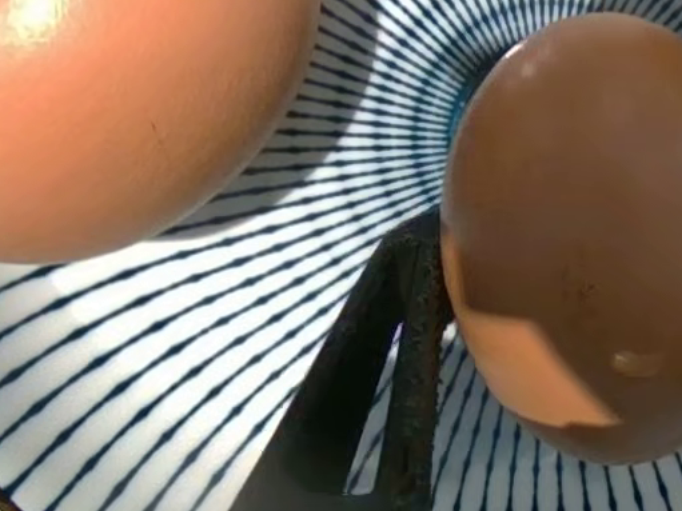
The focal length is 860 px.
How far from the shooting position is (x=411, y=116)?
13.5 centimetres

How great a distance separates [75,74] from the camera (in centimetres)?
9.4

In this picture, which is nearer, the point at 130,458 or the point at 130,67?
the point at 130,67

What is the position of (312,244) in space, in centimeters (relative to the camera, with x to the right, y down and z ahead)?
(-0.4, -0.2, 14.1)

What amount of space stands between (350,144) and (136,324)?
0.042 m

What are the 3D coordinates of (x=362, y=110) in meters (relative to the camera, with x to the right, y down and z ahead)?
(0.004, -0.022, 0.135)

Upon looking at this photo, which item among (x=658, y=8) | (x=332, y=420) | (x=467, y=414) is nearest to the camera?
(x=332, y=420)

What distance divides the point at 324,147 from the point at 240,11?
41 mm

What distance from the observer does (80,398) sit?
0.449ft

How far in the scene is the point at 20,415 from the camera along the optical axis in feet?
0.437

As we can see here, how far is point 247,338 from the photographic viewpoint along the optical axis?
0.143 metres

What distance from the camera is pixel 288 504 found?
0.078 meters

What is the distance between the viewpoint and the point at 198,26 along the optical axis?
0.096 metres

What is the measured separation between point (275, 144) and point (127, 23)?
0.148ft

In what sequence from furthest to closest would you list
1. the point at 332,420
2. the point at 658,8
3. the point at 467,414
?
the point at 467,414
the point at 658,8
the point at 332,420

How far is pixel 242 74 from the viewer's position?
0.331ft

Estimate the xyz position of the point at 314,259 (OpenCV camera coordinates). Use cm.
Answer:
(-0.4, 0.1, 14.1)

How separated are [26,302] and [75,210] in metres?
0.038

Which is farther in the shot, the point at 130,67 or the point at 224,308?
the point at 224,308

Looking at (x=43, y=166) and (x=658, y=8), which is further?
(x=658, y=8)

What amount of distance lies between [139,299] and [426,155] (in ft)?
0.160

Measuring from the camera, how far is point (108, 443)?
137mm
